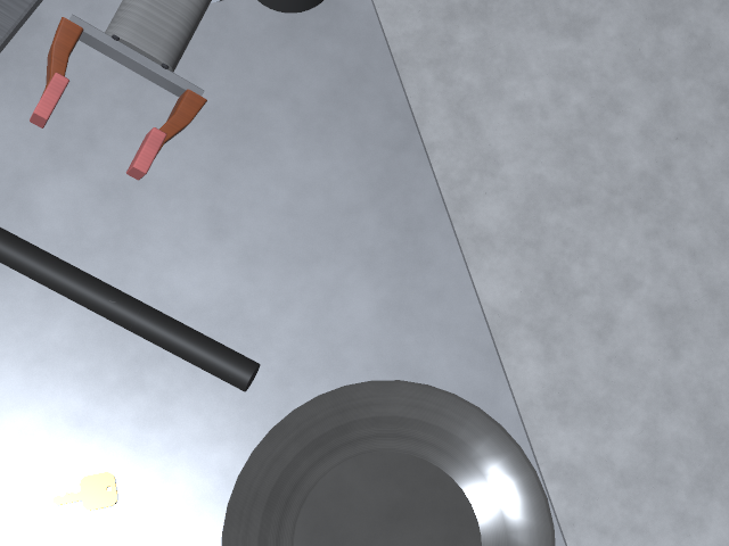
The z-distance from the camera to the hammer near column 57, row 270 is 88 cm.
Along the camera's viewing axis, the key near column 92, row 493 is 86 cm out.
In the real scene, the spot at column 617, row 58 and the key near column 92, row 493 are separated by 140 cm, point to point.
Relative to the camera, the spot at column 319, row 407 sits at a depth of 87 cm.
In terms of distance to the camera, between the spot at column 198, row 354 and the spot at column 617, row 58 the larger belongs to the spot at column 617, row 58.
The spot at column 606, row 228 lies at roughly 188 cm from the camera.
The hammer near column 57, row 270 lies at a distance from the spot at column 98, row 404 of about 11 cm.
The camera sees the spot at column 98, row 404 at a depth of 88 cm.
